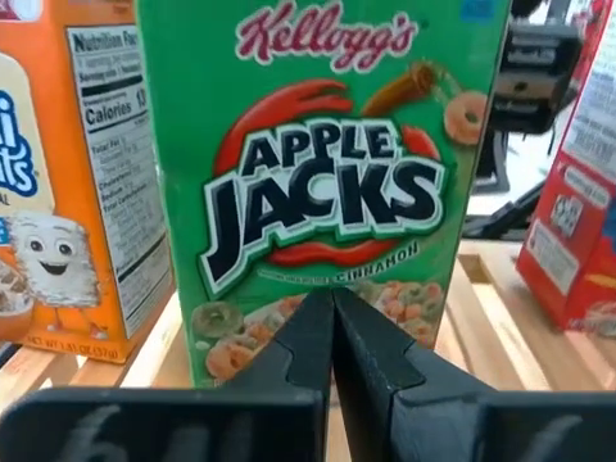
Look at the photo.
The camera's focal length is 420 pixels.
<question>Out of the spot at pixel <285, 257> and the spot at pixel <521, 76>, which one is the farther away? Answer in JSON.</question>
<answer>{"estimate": "spot at pixel <521, 76>"}</answer>
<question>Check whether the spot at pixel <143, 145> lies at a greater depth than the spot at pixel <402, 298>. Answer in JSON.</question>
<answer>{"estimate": true}</answer>
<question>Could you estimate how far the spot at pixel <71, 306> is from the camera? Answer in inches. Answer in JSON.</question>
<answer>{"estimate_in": 5.2}</answer>
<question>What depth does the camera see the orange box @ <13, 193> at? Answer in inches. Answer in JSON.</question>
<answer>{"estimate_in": 4.6}</answer>
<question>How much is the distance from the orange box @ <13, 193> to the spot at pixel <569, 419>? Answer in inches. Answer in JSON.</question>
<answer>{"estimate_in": 5.4}</answer>
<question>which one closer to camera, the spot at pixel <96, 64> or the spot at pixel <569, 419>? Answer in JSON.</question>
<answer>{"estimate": "spot at pixel <569, 419>"}</answer>
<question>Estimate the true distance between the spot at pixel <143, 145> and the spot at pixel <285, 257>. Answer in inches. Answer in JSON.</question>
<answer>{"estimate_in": 2.6}</answer>
